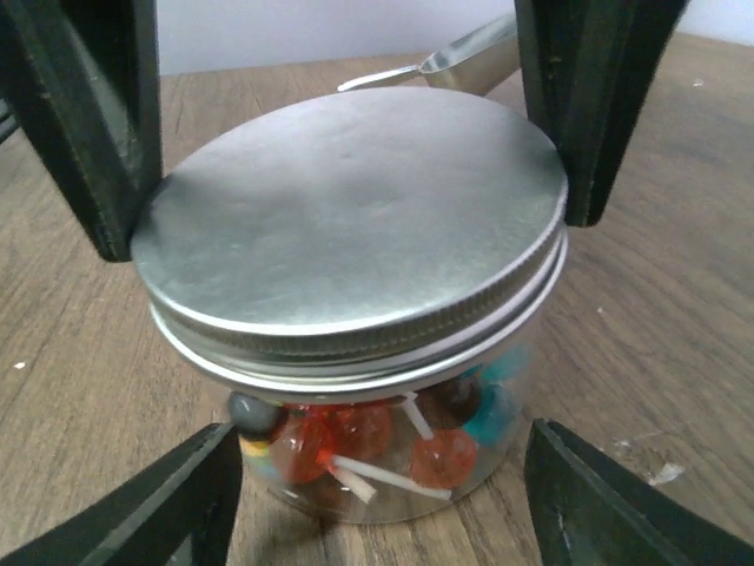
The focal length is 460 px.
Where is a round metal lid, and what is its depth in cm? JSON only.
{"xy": [359, 223], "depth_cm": 7.7}
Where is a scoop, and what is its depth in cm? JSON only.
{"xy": [480, 59], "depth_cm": 31.3}
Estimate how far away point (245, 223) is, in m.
0.08
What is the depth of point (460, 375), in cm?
7.3
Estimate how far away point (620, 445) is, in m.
0.12
